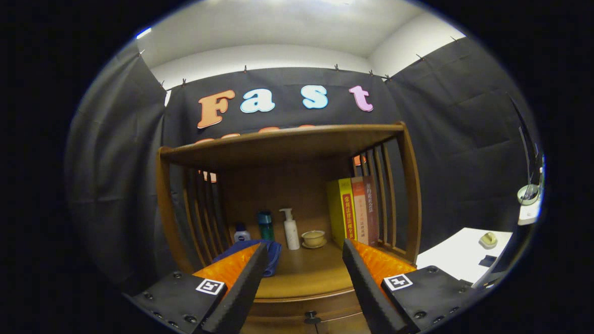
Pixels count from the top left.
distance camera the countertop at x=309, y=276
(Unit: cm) It's about 35.1 centimetres away.
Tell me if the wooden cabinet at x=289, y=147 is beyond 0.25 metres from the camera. yes
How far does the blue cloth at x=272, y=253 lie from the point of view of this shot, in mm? I'd estimate 430 millimetres.
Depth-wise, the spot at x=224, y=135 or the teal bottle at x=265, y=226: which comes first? That would be the teal bottle at x=265, y=226.
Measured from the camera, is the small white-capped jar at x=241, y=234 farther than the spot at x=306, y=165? no
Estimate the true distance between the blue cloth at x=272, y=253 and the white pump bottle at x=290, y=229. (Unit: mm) Roughly 183 millimetres in a straight line.
